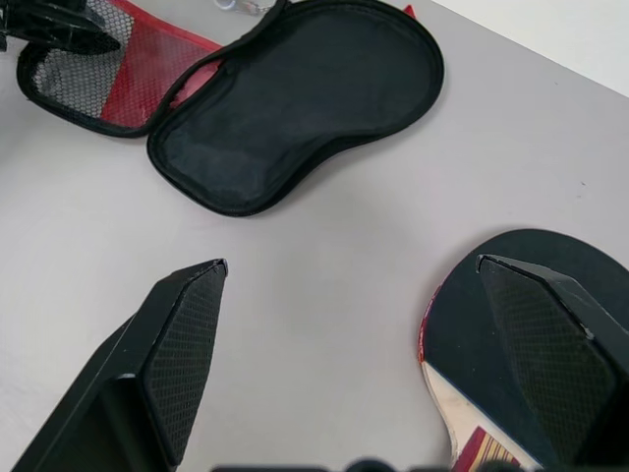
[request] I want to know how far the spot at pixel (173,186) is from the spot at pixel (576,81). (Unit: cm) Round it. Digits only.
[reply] 38
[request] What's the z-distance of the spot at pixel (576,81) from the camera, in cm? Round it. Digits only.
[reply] 37
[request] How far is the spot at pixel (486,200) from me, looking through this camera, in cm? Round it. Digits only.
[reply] 30
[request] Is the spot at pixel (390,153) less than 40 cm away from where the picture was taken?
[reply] Yes.
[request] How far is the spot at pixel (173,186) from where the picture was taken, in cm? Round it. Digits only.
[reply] 27
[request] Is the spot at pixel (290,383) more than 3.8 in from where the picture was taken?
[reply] Yes.
